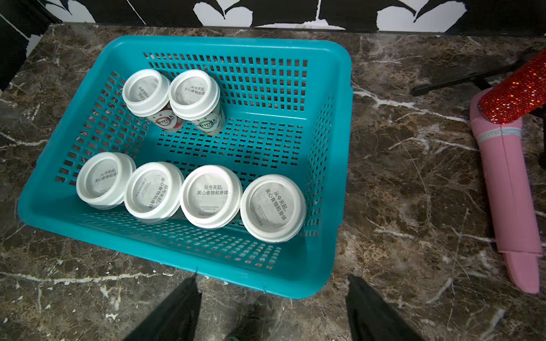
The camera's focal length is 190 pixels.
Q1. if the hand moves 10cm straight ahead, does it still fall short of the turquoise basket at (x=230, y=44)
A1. Yes.

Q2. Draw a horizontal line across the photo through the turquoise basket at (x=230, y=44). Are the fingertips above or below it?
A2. Below.

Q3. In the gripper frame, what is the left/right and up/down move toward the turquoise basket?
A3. Left 5.5cm, up 11.9cm.

